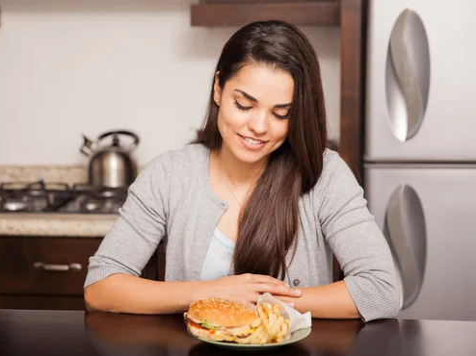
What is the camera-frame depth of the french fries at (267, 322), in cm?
144.9
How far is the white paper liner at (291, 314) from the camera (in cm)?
153.9
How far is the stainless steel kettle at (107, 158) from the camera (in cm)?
314.6
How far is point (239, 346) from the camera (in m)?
1.439
